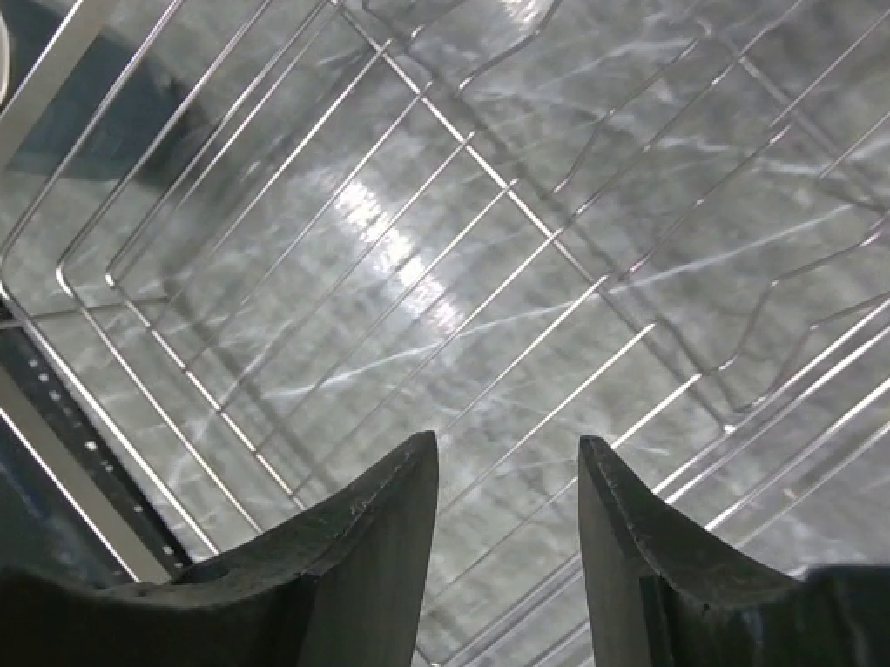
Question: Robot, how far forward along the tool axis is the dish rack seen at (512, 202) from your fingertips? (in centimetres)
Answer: 19.9

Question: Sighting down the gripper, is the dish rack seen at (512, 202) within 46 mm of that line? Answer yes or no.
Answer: no

